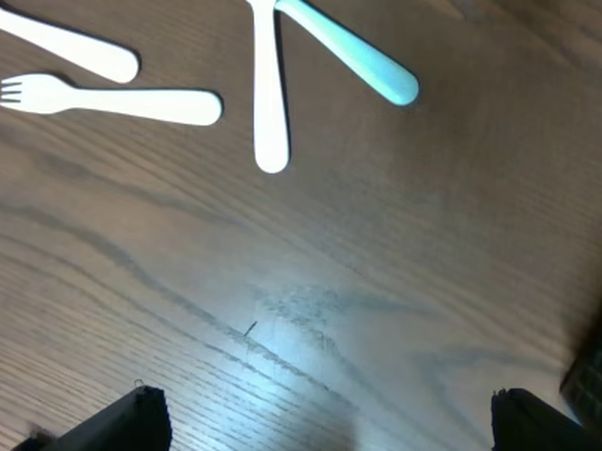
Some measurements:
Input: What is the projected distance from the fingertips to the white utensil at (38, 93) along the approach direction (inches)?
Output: 10.9 inches
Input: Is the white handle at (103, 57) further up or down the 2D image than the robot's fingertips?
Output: up
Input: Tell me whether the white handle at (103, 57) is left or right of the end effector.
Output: left
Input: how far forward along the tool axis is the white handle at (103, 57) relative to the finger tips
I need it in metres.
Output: 0.282 metres
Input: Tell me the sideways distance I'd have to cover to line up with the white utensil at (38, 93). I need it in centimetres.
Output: left by 20.0 centimetres
